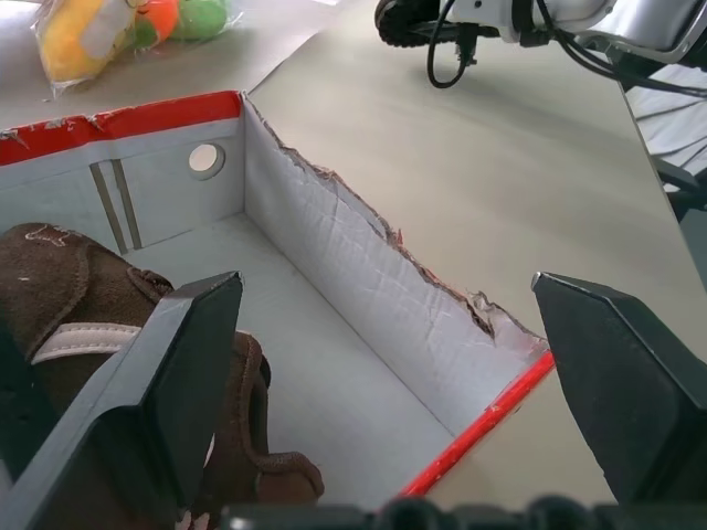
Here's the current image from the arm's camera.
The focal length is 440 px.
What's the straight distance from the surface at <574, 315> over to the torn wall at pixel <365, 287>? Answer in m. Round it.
About 0.10 metres.
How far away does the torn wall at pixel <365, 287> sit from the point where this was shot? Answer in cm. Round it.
About 18 centimetres.
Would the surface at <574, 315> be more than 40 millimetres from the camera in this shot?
Yes.
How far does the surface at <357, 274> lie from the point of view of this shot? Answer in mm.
About 185 millimetres.
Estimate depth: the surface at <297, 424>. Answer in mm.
About 171 millimetres.
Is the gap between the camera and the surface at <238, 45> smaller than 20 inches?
Yes.
